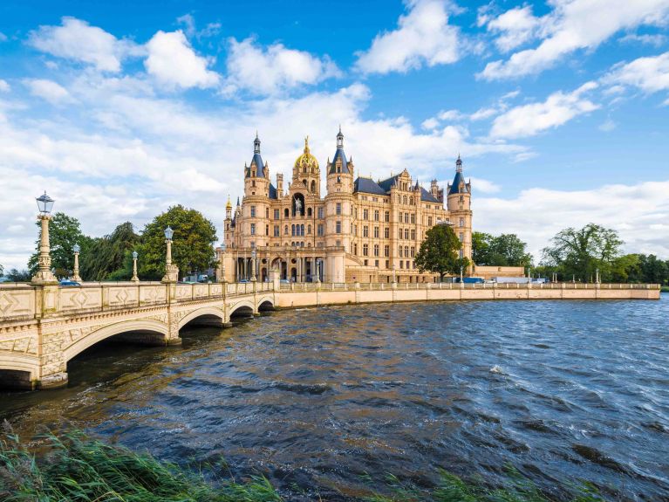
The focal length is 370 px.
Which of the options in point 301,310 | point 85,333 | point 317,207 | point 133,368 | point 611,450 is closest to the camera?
point 611,450

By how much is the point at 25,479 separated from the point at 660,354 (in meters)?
29.7

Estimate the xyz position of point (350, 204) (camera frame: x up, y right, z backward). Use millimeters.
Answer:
(8927, 3032, -70500)

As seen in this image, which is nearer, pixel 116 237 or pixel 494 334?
pixel 494 334

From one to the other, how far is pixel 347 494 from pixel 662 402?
13.5m

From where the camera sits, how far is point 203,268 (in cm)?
5191

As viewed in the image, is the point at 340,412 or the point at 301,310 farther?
the point at 301,310

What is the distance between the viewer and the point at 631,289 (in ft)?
225

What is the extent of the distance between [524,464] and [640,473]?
8.68ft

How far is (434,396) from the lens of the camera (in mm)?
13547

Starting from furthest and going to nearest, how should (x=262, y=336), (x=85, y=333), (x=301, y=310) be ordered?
(x=301, y=310) > (x=262, y=336) > (x=85, y=333)

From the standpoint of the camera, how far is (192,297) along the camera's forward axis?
69.9 feet

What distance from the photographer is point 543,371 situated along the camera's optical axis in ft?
57.6

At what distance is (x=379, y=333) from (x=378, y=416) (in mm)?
15538

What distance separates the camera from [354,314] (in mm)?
39031

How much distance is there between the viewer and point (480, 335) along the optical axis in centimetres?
2728

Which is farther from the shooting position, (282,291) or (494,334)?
(282,291)

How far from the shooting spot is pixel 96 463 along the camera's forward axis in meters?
6.38

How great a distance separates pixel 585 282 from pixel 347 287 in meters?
58.7

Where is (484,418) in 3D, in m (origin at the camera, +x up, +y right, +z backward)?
(-5.30, 4.75, -11.55)

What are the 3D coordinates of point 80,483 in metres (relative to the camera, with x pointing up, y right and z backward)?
(-3.69, -4.04, -5.81)

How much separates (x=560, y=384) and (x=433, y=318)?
70.8 feet

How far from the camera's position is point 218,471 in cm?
814
